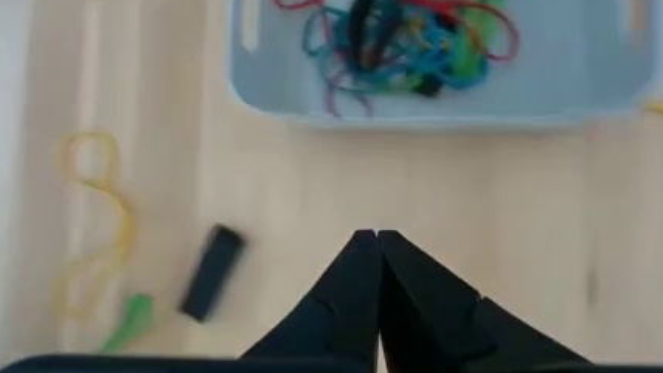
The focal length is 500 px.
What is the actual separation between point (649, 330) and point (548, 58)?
157mm

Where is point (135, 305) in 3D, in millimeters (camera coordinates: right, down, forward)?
(-128, 77, 324)

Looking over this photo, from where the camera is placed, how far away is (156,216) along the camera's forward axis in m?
0.328

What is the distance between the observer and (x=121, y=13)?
0.347m

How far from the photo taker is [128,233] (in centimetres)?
33.0

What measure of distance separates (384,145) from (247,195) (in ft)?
0.300

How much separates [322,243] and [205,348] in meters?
0.099

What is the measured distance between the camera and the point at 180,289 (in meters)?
0.321

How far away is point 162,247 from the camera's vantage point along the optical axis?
1.066 feet

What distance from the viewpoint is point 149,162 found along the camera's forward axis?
0.332 meters

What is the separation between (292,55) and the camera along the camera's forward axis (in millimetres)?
318

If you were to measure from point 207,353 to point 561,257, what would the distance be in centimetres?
21.7

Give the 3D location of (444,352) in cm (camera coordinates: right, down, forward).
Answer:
(1.3, 2.0, 6.2)

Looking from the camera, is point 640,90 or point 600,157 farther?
point 600,157

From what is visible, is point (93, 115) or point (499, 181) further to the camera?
point (93, 115)

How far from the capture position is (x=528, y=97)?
11.47 inches

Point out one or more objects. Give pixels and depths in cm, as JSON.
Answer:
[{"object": "bin", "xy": [449, 6], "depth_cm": 28.9}, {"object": "small dark block", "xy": [213, 274], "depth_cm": 30.5}]

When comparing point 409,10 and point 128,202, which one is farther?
point 128,202
